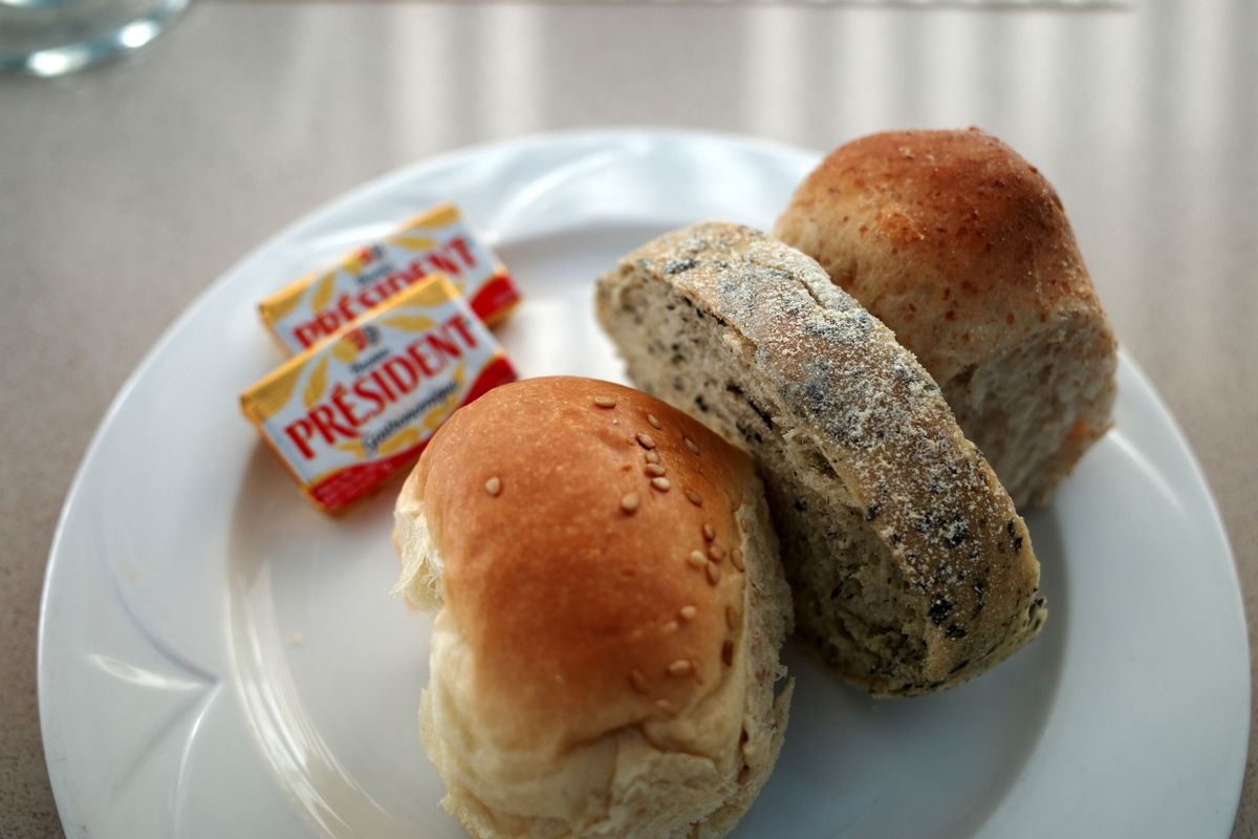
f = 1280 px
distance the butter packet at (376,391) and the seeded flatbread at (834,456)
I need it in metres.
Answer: Just about 0.106 m.
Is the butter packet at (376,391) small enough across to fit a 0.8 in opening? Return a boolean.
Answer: false
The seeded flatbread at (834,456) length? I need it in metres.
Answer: Approximately 0.089 m.
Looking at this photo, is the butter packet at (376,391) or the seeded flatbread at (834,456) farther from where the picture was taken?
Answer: It would be the butter packet.
